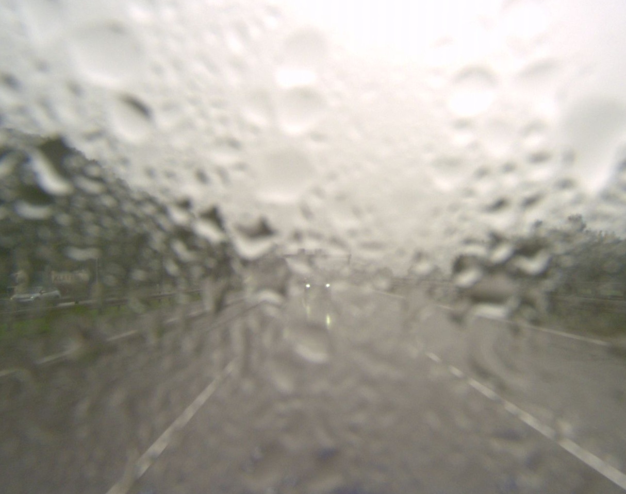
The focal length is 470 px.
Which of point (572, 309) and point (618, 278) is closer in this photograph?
point (572, 309)

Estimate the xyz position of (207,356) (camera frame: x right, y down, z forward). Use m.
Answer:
(-2.28, 2.36, 9.87)

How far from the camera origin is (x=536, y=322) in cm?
1384

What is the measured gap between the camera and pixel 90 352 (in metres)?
10.7

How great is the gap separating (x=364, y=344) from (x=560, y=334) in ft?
17.5

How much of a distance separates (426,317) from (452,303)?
689cm

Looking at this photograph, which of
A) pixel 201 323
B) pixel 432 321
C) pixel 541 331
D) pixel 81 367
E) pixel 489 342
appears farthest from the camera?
pixel 201 323

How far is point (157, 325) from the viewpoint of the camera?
16284 millimetres

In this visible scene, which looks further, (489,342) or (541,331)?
(541,331)

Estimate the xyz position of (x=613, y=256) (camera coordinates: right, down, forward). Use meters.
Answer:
(47.38, 1.76, 74.97)

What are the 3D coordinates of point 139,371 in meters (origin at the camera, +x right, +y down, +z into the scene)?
(-3.09, 2.24, 8.18)

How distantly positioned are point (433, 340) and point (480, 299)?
11.9 m

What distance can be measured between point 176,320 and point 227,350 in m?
8.65

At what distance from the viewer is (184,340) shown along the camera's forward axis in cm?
1242

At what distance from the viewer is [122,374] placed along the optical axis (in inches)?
320

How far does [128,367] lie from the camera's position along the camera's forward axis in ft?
28.8

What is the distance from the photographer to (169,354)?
9.97 metres

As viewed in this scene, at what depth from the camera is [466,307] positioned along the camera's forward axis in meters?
20.8

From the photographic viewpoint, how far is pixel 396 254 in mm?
2841

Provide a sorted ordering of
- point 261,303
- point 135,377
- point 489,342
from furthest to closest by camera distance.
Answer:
point 489,342 > point 135,377 > point 261,303

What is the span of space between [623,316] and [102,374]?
36.1 feet

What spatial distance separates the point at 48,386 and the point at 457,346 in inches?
302

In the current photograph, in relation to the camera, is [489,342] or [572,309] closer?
[489,342]
